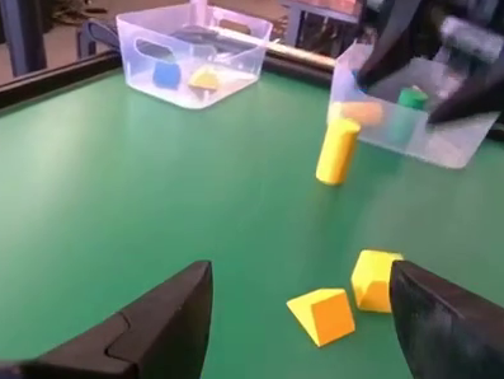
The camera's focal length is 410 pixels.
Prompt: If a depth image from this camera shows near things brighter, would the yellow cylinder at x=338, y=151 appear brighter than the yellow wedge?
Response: no

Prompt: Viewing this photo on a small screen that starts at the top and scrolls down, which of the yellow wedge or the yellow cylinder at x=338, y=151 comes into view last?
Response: the yellow wedge

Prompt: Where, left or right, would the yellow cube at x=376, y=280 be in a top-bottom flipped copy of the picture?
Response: right

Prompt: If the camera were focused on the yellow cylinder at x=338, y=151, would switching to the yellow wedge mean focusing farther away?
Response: no

